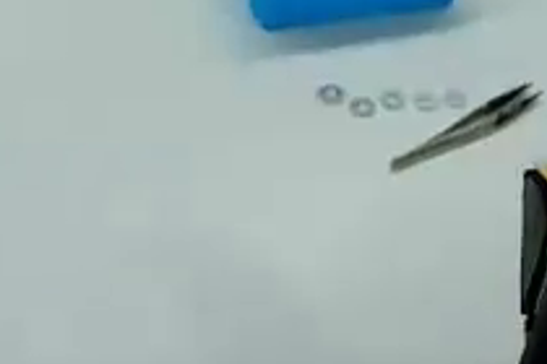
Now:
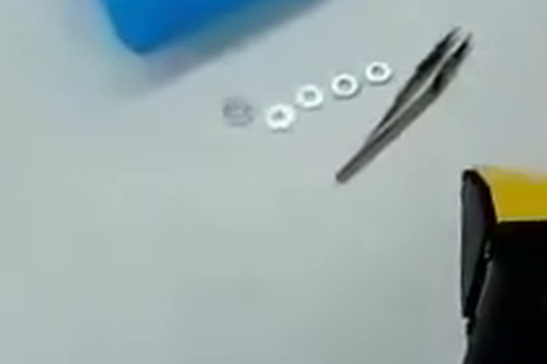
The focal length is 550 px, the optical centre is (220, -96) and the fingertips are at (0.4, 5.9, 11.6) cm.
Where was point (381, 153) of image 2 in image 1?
[437, 158]
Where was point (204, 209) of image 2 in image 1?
[279, 160]
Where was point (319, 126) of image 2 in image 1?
[393, 124]
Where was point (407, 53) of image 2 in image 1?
[484, 90]
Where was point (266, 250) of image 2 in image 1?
[318, 205]
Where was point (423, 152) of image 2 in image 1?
[472, 168]
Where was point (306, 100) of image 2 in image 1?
[389, 102]
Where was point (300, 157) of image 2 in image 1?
[371, 144]
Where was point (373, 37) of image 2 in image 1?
[460, 69]
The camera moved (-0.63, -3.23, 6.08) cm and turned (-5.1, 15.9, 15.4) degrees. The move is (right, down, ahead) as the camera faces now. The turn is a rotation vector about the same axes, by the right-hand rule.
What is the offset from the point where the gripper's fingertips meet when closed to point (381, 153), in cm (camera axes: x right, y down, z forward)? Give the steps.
Match in image 1: (437, 158)
Lens distortion: significant, but it mostly cancels in the depth
Corrected for the turn = (437, 158) rotated by (5.1, -15.9, -15.4) degrees = (318, 45)
Parallax in y = 45 - 153 = -108 px
Pixels from centre = 45 - (-96) = 141 px
Depth = (focal length * move down - pixels from centre * move ahead) / parallax = (550 * (-3.23) - 141 * 6.08) / (-108) = (-1776.5 - 857.28) / (-108) = -2633.78 / (-108) = 24.4 cm
Right of the camera: about 8.0 cm
Down from the camera: about 12.4 cm
From the fingertips = (right, down, depth) - fingertips = (8.0, 12.4, 24.4) - (0.4, 5.9, 11.6) = (7.6, 6.5, 12.8) cm
Between the fingers? no
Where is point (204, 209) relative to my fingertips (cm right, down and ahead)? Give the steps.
Match in image 1: (279, 160)
Lens distortion: too large to triangulate
Estimated depth: about 22.9 cm
Right of the camera: about -0.8 cm
Down from the camera: about 14.3 cm
From the fingertips = (right, down, depth) - fingertips = (-0.8, 14.3, 22.9) - (0.4, 5.9, 11.6) = (-1.2, 8.4, 11.3) cm
Between the fingers? no
